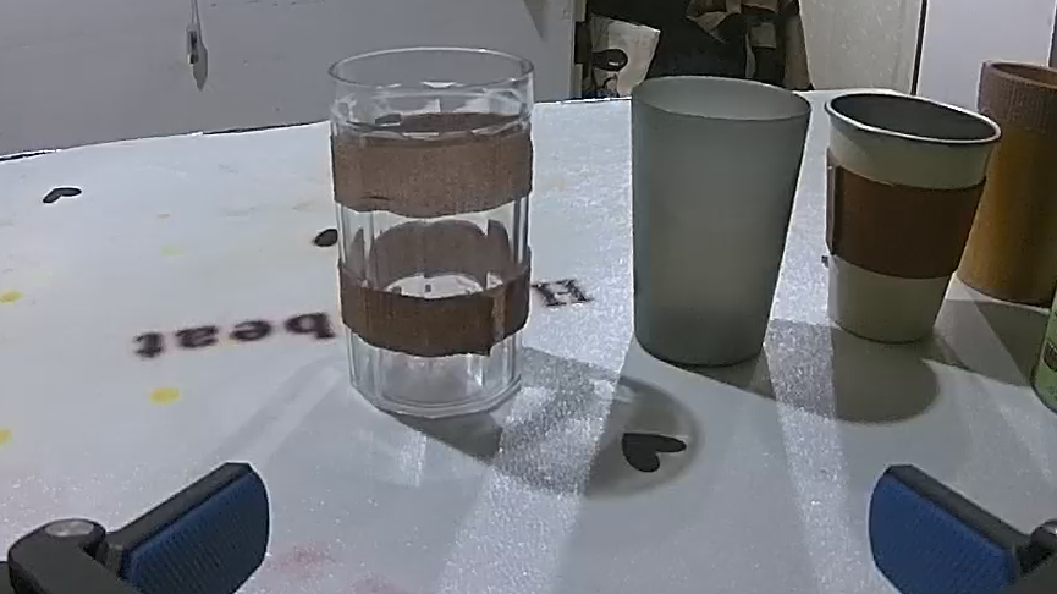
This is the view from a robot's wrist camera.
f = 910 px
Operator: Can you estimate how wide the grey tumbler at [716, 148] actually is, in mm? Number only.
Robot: 64
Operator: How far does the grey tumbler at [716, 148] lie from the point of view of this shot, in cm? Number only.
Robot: 34.5
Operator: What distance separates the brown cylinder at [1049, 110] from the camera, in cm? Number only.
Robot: 41.2
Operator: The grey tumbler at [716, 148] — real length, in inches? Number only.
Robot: 5.0
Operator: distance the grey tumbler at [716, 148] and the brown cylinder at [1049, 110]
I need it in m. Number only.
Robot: 0.202
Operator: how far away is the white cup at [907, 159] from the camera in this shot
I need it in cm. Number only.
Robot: 36.6
